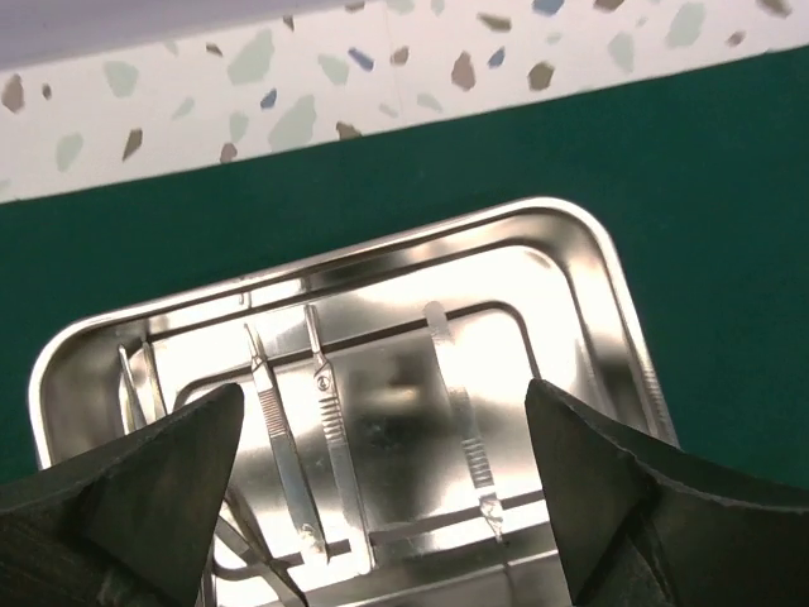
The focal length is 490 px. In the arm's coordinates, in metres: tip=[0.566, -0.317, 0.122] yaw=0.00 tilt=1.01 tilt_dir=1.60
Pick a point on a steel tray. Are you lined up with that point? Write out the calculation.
Steel tray: at (607, 259)
Spot straight below the gripper: (400, 390)
Gap right in the picture ≈ 0.083 m
Gap up in the picture ≈ 0.050 m
Picture right, in the arm's axes = (cos(yaw), sin(yaw)) = (cos(0.00), sin(0.00)) = (1.000, 0.000)
Picture up, in the arm's axes = (-sin(yaw), cos(yaw)) = (0.000, 1.000)
Move = gap right · picture right + gap up · picture up = 0.083 · (1.000, 0.000) + 0.050 · (0.000, 1.000) = (0.083, 0.050) m
Goal = tip + move = (0.566, -0.317) + (0.083, 0.050) = (0.649, -0.267) m
Length of the move = √(0.083² + 0.050²) = 0.097 m
Lined up (within 0.02 m)? 0.097 ≥ 0.02, so no
